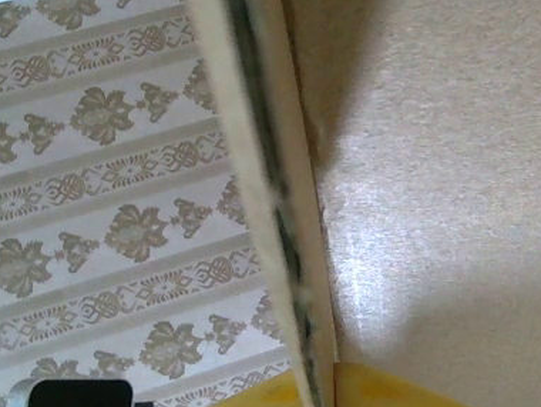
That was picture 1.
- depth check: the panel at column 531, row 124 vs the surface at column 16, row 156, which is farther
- The surface at column 16, row 156
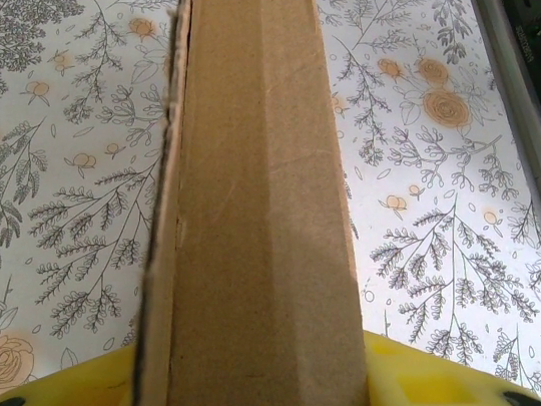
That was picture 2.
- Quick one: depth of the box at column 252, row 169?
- About 8.4 centimeters
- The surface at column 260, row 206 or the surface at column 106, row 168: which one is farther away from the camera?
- The surface at column 106, row 168
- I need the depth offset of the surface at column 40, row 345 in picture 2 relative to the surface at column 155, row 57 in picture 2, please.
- About -10.4 centimeters
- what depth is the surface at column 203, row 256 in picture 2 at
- About 7.5 centimeters
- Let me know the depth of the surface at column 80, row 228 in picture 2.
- About 21.8 centimeters
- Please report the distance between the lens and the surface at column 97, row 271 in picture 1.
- About 66.3 centimeters
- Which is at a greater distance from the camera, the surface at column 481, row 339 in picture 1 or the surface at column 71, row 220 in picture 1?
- The surface at column 71, row 220 in picture 1
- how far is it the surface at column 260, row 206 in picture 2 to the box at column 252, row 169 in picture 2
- About 0.9 centimeters
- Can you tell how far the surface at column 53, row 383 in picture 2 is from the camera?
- About 6.7 centimeters
